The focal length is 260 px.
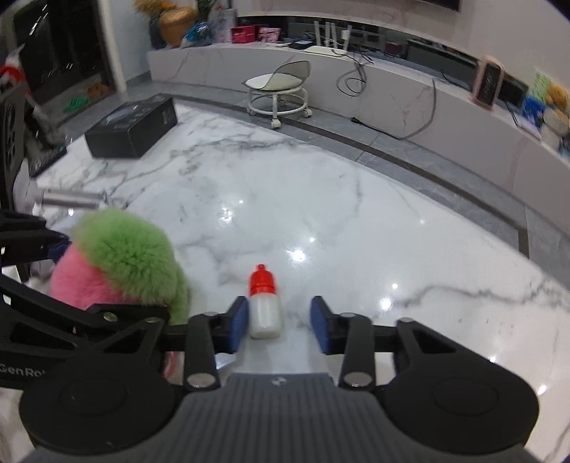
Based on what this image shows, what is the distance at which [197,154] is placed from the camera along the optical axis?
0.29 m

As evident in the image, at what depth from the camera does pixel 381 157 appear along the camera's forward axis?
3.296 feet

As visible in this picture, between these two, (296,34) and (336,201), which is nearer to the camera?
(336,201)

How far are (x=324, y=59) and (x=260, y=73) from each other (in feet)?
1.42

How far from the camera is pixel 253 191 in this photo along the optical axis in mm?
247

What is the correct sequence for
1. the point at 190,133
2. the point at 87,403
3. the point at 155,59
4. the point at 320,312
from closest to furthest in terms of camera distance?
the point at 87,403
the point at 320,312
the point at 190,133
the point at 155,59

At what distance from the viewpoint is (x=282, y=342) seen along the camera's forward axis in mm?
158

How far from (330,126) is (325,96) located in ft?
0.64

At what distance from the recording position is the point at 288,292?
0.18 metres

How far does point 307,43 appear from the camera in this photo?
3.779 ft

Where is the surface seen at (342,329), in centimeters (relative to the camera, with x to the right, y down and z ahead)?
(2.4, 3.5, 9.7)

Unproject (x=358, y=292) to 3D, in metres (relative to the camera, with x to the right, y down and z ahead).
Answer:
(0.054, 0.037, 0.179)

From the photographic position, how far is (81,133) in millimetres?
1425

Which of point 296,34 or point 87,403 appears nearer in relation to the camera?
point 87,403

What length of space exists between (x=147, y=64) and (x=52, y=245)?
8.999ft

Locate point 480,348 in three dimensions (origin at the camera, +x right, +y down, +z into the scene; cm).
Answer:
(14.6, 7.9, 14.3)

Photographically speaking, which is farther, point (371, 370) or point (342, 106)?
point (342, 106)

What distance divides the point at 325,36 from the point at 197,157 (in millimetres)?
1329

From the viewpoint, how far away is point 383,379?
0.13 metres

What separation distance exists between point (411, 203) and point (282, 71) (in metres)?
1.04

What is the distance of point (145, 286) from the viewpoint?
0.12m

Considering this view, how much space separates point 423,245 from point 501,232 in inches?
34.81

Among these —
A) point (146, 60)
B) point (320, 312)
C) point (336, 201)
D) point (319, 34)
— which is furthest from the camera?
point (146, 60)
